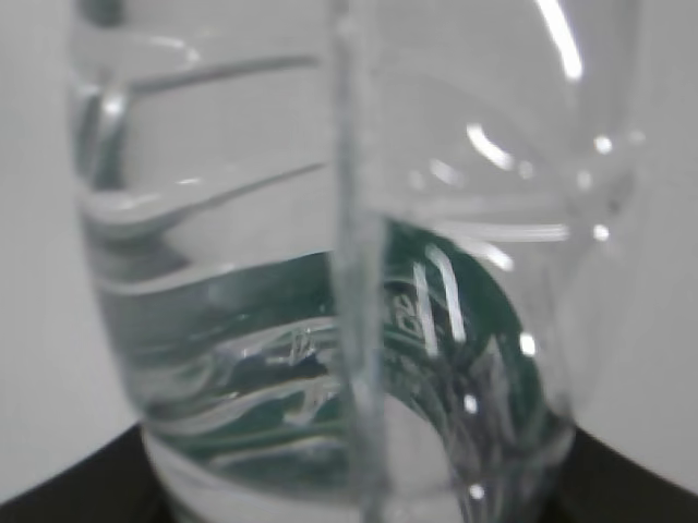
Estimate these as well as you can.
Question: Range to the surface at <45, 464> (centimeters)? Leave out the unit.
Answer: 28.1

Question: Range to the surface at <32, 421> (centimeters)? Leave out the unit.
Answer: 27.3

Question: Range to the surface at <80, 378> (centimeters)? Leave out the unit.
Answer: 32.0

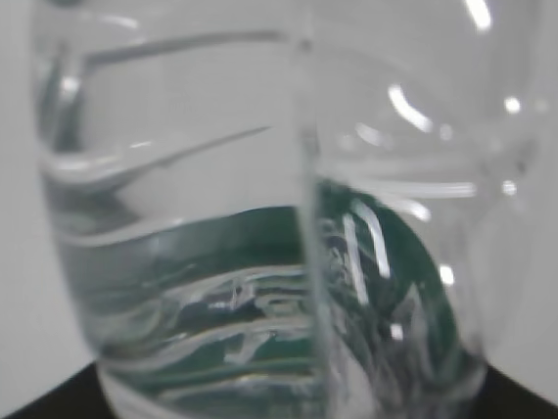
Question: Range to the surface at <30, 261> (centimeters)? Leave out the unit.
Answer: 29.2

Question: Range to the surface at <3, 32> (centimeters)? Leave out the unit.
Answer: 28.3

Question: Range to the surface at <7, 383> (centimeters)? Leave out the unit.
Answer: 26.2

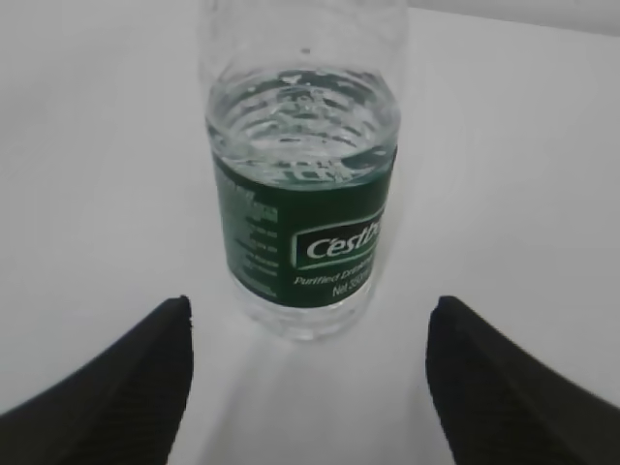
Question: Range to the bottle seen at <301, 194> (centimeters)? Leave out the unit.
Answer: 13.3

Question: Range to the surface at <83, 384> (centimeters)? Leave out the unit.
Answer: 7.9

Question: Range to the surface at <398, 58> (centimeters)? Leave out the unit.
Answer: 36.5

